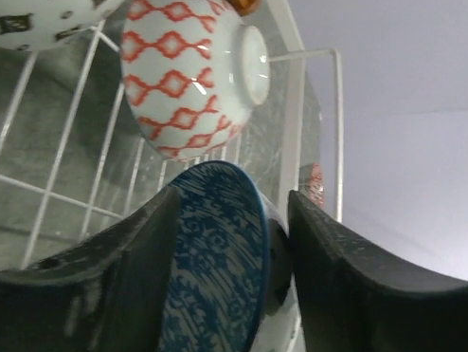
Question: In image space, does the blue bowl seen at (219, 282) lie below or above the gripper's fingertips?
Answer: Below.

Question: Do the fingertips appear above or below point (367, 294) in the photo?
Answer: Above.

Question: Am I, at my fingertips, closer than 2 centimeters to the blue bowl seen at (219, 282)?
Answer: No.

